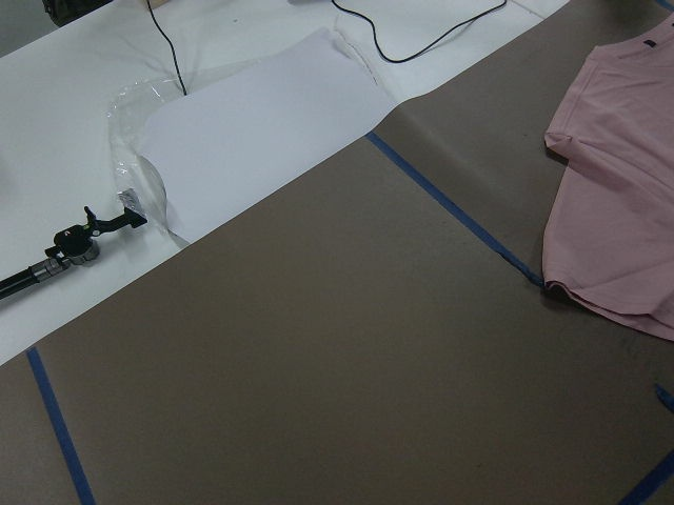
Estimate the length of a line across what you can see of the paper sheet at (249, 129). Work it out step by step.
Real size ≈ 33.6 cm
Edges: (165, 183), (357, 62)
Size in the image = √((357 - 165)² + (183 - 62)²) = 227 px
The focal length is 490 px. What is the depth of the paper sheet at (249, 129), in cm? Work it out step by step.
Depth = focal length · real size / size in the image = 490 · 33.6 / 227 = 72.5 cm
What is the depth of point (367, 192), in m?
0.503
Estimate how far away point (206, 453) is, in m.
0.392
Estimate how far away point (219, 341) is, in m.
0.440
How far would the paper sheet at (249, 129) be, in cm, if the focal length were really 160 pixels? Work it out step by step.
Depth = focal length · real size / size in the image = 160 · 33.6 / 227 = 23.7 cm
